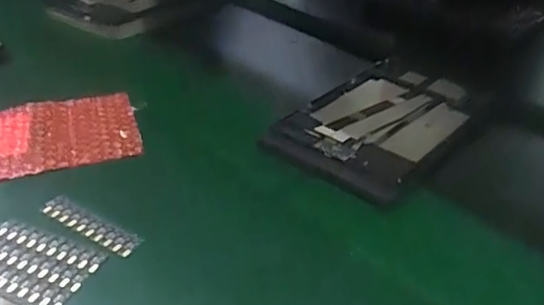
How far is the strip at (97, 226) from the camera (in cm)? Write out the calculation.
Edge pixels: (46, 202), (134, 249)
Real size ≈ 8.2 cm
Size in pixels = √((134 - 46)² + (249 - 202)²) = 100 px
Focal length ≈ 560 px
Depth = focal length × real size / size in pixels = 560 × 8.2 / 100 = 45.9 cm
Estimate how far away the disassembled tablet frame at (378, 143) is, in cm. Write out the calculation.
Edge pixels: (260, 143), (469, 100)
Real size ≈ 23.0 cm
Size in pixels = √((469 - 260)² + (143 - 100)²) = 213 px
Depth = focal length × real size / size in pixels = 560 × 23.0 / 213 = 60.5 cm
